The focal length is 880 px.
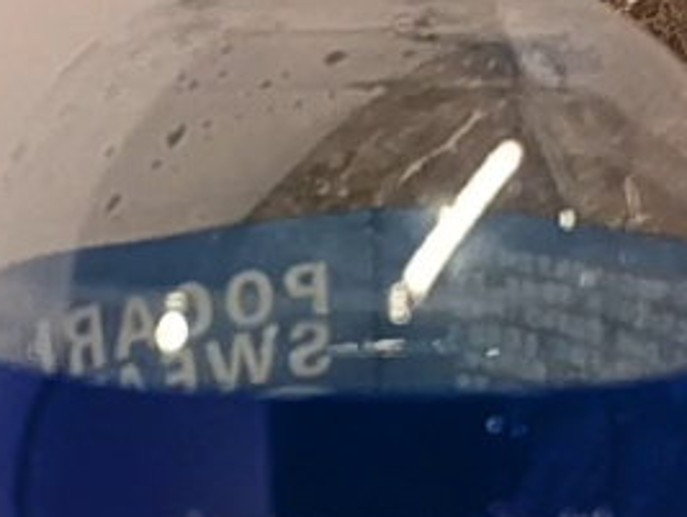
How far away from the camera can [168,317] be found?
2.12 inches

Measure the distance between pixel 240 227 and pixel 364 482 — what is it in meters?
0.019

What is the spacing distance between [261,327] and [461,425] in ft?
0.043

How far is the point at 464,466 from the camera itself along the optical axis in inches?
1.89

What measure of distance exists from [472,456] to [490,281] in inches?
0.46

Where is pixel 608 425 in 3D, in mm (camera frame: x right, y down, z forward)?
(16, 10, 50)

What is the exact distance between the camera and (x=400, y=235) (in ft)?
0.184

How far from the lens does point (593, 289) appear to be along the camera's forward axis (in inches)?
2.18

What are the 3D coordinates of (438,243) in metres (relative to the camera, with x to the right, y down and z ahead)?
(0.006, -0.001, 0.056)

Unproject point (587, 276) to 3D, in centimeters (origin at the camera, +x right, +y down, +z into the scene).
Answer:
(1.6, 0.1, 5.6)

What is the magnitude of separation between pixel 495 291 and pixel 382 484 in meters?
0.014

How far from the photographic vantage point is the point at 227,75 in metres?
0.066

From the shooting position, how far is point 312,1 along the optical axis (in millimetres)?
70

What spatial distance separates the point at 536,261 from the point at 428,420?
0.045ft

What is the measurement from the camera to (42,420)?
0.176 ft

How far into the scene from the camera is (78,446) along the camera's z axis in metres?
0.052

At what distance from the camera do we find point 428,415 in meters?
0.049

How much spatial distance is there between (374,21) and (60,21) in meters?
0.570
